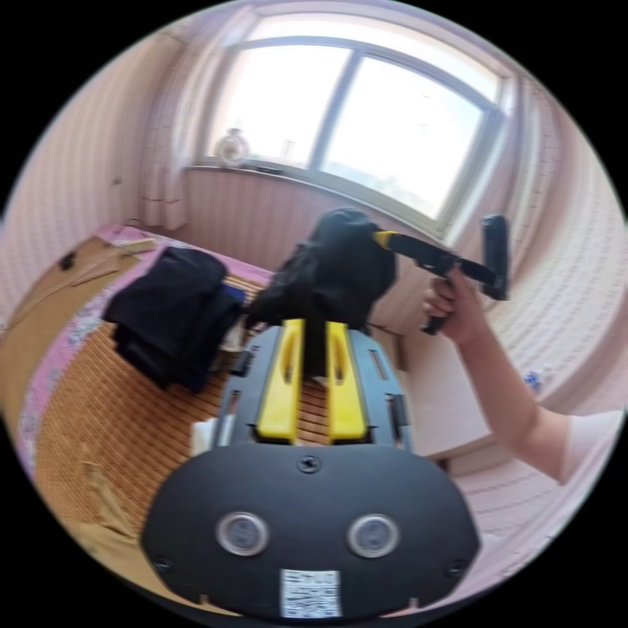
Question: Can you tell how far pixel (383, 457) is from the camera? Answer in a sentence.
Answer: The depth is 47 millimeters.

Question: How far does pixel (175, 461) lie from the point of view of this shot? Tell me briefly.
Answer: Roughly 235 millimeters from the viewpoint.

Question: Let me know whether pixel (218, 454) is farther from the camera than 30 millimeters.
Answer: Yes.

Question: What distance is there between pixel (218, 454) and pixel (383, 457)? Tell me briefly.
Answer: 53 millimeters

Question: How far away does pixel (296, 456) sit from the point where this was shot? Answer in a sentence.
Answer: It's about 48 millimeters away.

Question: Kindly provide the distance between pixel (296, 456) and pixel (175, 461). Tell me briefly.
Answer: 407 millimeters

